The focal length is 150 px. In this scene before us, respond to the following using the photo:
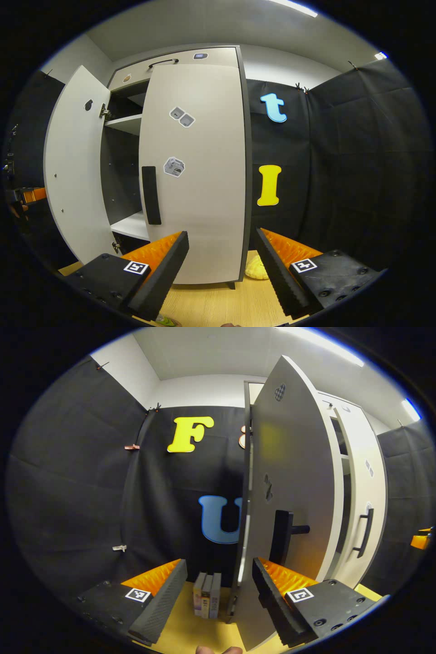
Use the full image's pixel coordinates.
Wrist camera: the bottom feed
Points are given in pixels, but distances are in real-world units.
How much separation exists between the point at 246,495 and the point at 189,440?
2.275 ft

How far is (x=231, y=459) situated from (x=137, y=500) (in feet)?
2.111

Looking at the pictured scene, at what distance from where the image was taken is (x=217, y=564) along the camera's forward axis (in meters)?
0.785

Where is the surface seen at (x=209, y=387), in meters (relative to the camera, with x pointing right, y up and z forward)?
(-0.087, 1.084, 1.019)

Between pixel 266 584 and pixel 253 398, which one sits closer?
pixel 266 584

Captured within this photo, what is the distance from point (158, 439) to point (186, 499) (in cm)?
50.6

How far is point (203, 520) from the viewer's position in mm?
817

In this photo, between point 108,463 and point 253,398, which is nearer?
point 253,398

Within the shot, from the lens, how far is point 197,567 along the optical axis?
78.5 cm

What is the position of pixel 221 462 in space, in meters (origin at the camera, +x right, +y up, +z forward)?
(0.020, 0.194, 0.857)

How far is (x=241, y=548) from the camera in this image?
0.341m

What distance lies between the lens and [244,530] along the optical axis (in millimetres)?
347

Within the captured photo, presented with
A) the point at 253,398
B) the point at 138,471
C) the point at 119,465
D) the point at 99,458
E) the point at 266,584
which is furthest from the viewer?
the point at 138,471

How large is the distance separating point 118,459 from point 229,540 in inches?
33.78

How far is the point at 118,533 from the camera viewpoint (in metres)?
0.693

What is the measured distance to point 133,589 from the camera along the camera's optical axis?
0.063 meters

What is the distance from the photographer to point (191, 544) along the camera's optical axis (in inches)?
31.51
